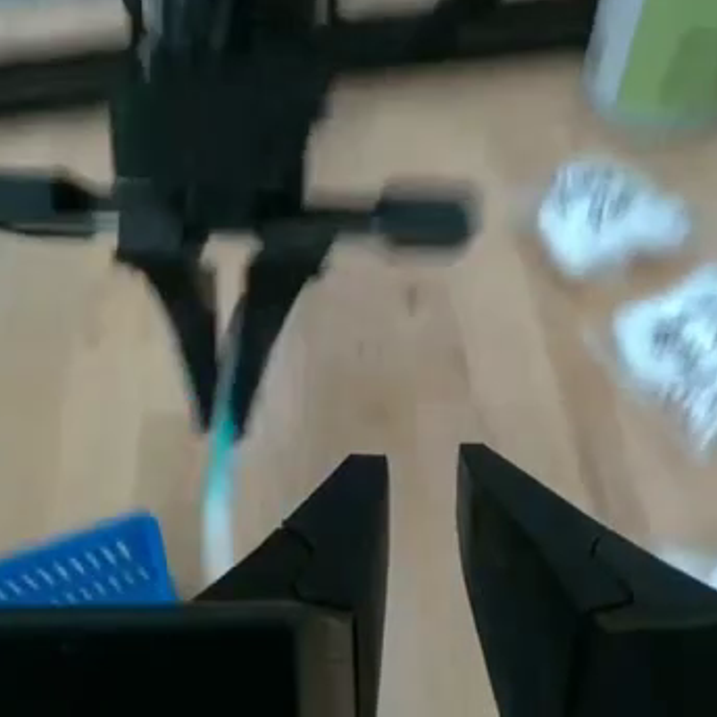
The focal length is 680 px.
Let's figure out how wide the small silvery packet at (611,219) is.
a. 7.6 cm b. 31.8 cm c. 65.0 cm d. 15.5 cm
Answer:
a
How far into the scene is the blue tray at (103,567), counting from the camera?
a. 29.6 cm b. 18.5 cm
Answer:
a
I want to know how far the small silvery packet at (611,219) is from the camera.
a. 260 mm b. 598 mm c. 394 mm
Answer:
c
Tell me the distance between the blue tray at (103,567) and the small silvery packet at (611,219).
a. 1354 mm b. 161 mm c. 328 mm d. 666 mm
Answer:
c
